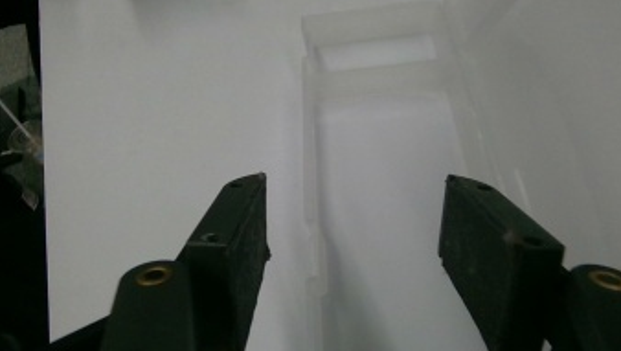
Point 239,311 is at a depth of 7.7 centimeters.
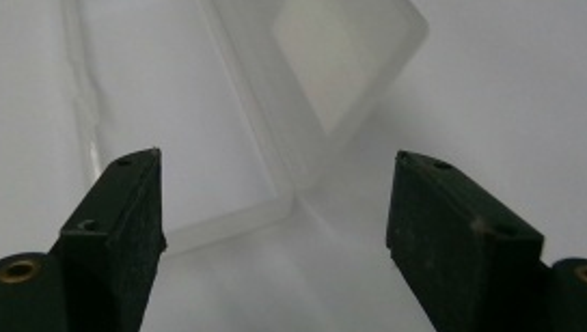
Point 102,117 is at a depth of 20.4 centimeters.
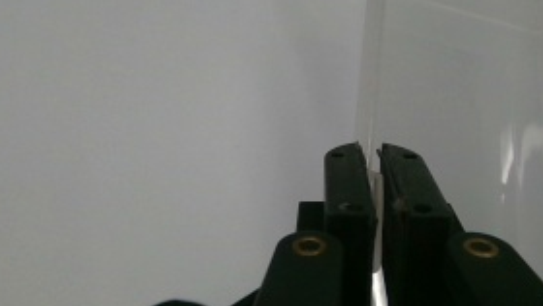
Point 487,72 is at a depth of 18.8 centimeters.
